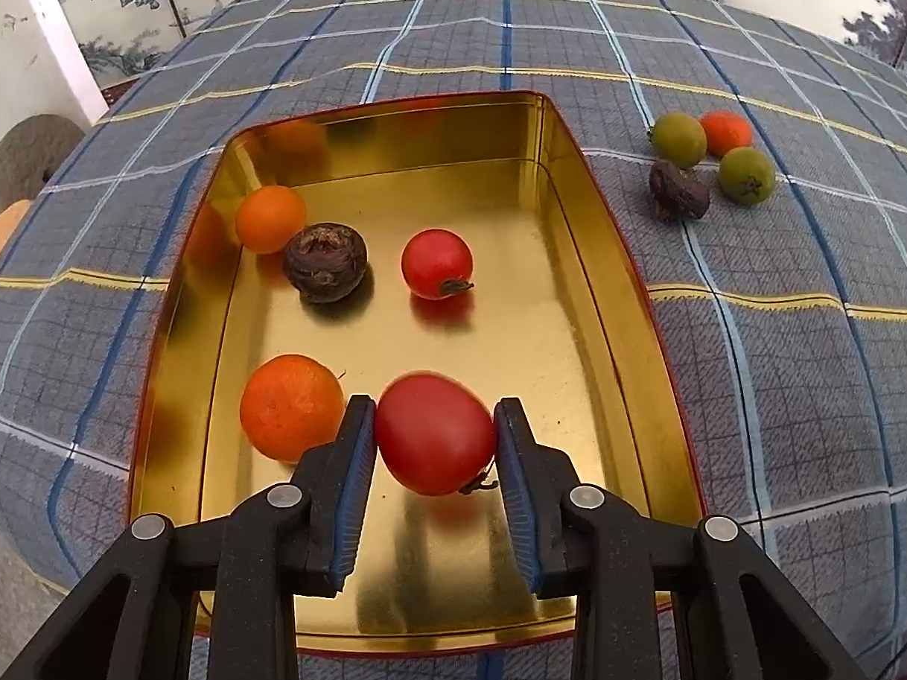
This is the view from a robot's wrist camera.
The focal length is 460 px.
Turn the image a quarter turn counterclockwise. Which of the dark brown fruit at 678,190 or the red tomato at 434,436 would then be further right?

the red tomato

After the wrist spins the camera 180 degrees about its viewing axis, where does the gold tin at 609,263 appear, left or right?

left

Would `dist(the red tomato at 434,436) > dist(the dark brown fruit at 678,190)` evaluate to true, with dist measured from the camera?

no

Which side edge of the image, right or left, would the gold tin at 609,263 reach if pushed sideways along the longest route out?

left

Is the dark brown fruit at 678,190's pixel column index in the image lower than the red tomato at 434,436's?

no

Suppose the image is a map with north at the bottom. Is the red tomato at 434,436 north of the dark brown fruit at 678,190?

yes

